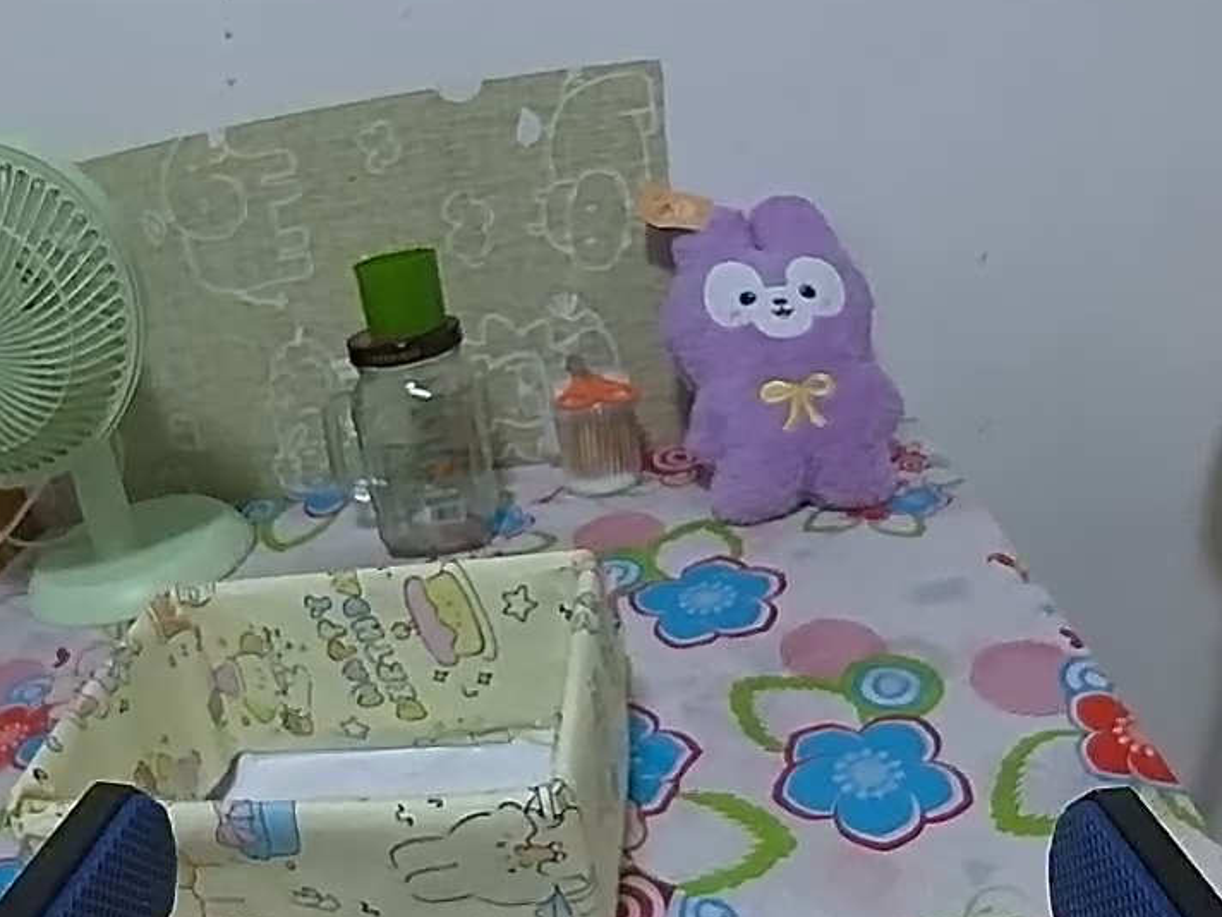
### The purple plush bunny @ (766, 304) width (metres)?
0.118

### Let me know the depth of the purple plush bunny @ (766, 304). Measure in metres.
0.656

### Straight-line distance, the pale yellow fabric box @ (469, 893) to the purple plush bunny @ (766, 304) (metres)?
0.450

